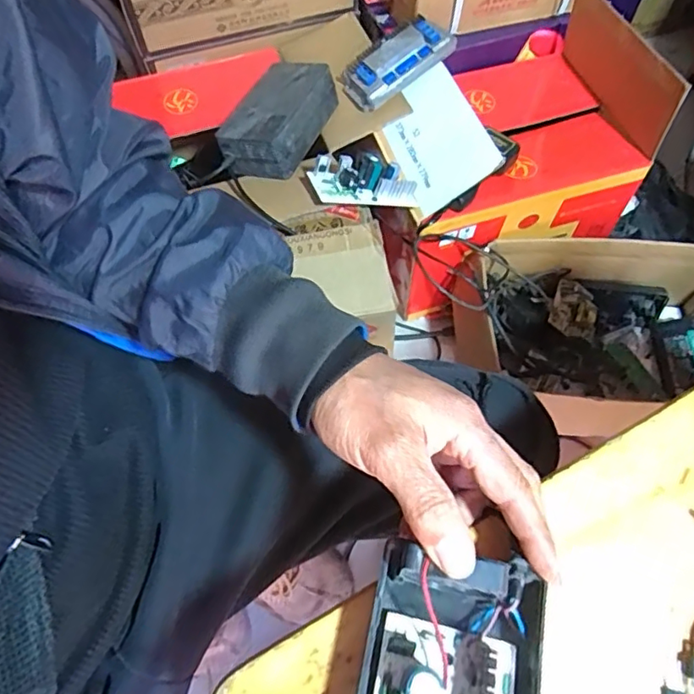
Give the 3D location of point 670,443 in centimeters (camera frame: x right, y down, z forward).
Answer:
(20.3, 5.8, 36.0)

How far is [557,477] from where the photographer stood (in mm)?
357

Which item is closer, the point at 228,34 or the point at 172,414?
the point at 172,414

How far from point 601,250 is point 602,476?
0.612 meters

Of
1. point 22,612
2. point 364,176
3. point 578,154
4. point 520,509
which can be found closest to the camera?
point 520,509

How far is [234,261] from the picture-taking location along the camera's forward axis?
31.9 centimetres

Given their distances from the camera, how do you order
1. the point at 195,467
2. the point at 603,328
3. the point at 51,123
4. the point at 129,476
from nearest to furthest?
the point at 51,123, the point at 129,476, the point at 195,467, the point at 603,328

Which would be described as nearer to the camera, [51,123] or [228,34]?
[51,123]

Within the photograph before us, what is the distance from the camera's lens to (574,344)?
0.910 metres

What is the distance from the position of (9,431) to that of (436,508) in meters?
0.218

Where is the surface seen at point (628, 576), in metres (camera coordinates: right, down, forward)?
(0.155, 0.124, 0.326)

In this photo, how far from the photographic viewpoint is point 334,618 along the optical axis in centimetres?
32.6

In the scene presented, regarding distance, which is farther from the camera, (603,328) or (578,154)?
(603,328)

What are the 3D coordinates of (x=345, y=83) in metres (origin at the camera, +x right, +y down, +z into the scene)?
(-0.002, -0.417, 0.847)

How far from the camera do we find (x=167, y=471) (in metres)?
0.447

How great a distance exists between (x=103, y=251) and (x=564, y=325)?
76.4 cm

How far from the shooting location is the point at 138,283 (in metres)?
0.342

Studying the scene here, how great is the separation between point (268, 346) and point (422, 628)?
167 millimetres

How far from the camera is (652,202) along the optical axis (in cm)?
112.2

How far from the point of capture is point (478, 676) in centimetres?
29.7

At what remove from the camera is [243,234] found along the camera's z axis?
1.081 ft

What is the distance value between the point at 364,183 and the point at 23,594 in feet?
1.922

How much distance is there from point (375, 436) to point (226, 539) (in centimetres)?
21.3
